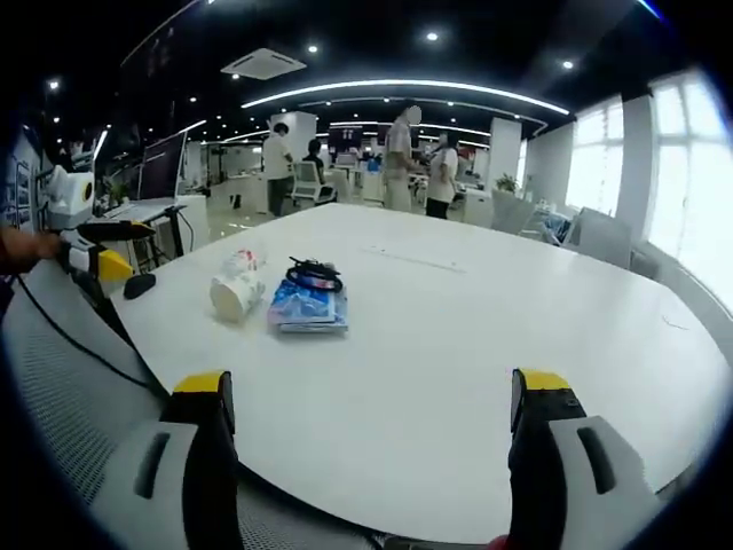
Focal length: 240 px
Pixel (353, 156) and pixel (497, 125) differ in depth, and the closer of them is pixel (353, 156).
Weighing pixel (414, 91) against pixel (396, 409) for camera distance, the nearer is pixel (396, 409).
The distance from pixel (353, 156) to pixel (396, 409) is 389 centimetres.
